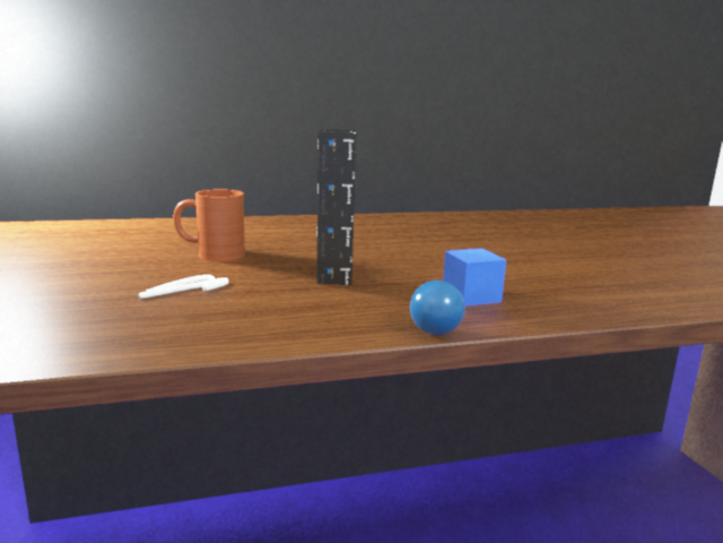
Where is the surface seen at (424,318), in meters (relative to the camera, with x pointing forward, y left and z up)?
(0.583, -0.063, -0.047)

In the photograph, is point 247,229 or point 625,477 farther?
point 625,477

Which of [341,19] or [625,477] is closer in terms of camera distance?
[341,19]

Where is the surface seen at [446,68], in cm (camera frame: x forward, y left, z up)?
(127.1, -18.6, 44.3)

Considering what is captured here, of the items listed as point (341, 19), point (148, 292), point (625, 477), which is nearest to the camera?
point (148, 292)

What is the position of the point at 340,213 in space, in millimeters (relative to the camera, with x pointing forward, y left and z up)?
(728, 26, 73)

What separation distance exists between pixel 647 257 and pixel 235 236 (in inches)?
25.71

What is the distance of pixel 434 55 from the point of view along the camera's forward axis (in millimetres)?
1256

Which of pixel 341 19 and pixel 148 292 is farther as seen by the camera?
pixel 341 19

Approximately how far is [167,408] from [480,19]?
3.645 feet

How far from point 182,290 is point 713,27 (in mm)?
1426

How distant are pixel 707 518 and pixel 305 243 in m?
1.222

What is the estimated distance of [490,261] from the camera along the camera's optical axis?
2.263ft

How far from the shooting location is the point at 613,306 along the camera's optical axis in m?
0.712

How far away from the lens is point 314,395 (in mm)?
1421

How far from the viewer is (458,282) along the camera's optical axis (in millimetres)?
702

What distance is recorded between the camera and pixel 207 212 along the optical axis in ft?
2.698

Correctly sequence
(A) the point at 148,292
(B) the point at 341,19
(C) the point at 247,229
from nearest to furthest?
(A) the point at 148,292
(C) the point at 247,229
(B) the point at 341,19

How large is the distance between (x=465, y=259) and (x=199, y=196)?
388 millimetres

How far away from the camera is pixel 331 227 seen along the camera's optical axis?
0.734m

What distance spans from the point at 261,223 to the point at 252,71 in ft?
1.059

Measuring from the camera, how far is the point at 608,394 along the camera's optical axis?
167.4cm

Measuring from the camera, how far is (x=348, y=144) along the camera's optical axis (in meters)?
0.703
